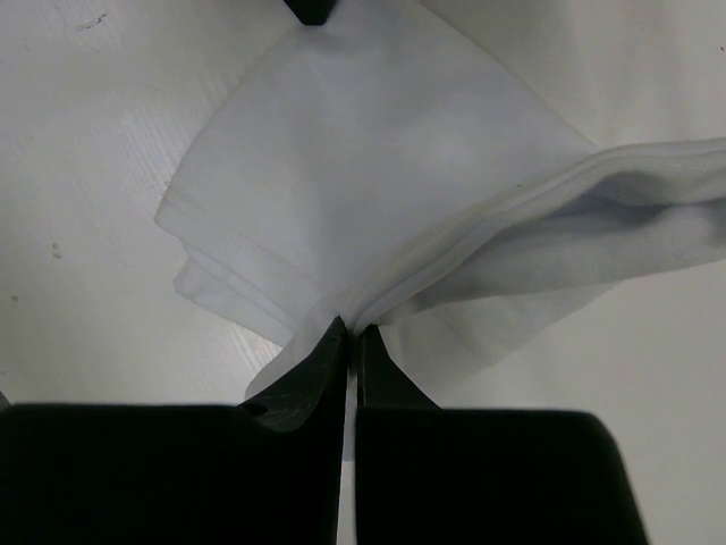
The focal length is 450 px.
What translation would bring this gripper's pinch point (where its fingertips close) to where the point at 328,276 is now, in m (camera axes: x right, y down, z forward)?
(-0.018, -0.015, 0.092)

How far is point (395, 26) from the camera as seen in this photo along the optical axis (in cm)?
20.8

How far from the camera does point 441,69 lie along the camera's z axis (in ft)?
0.704

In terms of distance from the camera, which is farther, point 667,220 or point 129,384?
point 129,384

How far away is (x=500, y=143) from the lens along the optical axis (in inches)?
8.85

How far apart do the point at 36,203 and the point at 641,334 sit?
0.346 m

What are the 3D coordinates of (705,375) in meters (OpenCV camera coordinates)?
(0.207, 0.066, 0.274)

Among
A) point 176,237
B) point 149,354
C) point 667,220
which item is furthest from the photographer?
point 149,354

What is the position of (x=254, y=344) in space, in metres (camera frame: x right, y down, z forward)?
(-0.069, 0.044, 0.259)

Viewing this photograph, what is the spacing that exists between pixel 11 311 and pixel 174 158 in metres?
0.134

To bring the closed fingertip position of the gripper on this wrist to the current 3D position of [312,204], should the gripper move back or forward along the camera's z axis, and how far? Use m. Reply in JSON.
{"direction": "forward", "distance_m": 0.084}

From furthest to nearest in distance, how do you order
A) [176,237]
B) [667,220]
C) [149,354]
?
[149,354]
[176,237]
[667,220]

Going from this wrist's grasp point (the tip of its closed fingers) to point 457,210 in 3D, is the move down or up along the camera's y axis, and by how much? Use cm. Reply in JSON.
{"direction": "up", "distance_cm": 4.9}

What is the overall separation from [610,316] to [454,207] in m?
0.118

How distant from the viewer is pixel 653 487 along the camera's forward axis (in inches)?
11.86

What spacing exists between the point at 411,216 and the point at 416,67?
0.237ft

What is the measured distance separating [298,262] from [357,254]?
3.2cm

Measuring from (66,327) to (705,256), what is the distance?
0.352 m

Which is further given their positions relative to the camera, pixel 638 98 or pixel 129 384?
pixel 129 384

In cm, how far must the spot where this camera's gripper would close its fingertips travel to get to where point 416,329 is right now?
10.4

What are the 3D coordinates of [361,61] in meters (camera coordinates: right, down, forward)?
(-0.006, -0.099, 0.213)

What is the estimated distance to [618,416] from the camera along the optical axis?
0.924ft

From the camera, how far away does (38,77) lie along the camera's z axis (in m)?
0.212

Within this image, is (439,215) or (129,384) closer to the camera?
(439,215)

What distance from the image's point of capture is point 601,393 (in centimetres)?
27.6

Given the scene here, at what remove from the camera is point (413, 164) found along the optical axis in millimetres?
227

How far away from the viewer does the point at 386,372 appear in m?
0.095
